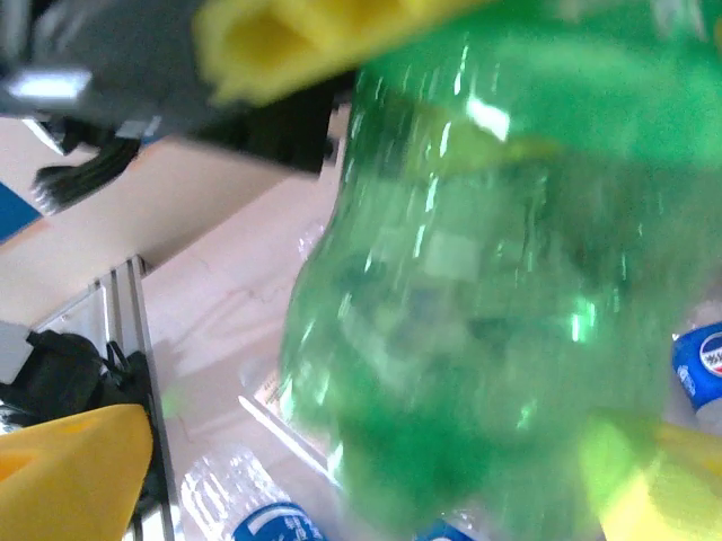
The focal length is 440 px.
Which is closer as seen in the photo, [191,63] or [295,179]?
[191,63]

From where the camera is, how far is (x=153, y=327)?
569mm

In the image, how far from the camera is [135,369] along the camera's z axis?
52.0 centimetres

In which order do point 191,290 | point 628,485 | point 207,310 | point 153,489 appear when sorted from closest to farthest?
1. point 628,485
2. point 153,489
3. point 207,310
4. point 191,290

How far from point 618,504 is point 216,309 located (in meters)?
0.51

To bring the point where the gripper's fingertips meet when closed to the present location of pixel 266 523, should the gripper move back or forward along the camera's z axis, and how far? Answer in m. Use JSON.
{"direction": "forward", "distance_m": 0.197}

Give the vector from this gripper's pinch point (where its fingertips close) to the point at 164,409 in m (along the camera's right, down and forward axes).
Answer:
(-0.210, 0.115, 0.377)

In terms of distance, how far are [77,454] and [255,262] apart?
1.665 ft

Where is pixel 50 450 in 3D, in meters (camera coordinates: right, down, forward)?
(-0.050, 0.029, 0.071)

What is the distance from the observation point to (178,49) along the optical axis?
0.05 metres

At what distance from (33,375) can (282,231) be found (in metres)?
0.32

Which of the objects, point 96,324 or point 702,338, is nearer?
point 702,338

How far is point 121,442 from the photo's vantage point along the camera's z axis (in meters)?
0.08

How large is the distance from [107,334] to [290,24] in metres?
0.65

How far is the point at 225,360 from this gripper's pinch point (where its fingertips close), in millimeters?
421

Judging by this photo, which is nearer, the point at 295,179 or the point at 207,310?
the point at 207,310

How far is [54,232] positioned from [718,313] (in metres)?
0.76

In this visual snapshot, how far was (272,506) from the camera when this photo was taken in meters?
0.31

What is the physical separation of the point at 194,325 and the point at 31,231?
288 millimetres

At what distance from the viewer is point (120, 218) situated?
2.146 feet

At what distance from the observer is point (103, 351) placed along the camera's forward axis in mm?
575

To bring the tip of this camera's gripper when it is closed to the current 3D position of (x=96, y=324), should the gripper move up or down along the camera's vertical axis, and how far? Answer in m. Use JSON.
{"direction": "down", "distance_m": 0.042}

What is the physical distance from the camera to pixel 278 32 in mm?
45

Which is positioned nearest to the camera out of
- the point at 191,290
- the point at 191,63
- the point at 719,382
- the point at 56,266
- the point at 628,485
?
the point at 191,63

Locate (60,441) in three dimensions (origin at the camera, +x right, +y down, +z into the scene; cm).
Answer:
(-5.0, 2.9, 7.4)

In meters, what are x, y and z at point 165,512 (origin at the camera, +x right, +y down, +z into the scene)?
(-0.174, 0.217, 0.394)

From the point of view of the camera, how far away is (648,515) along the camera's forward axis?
0.07m
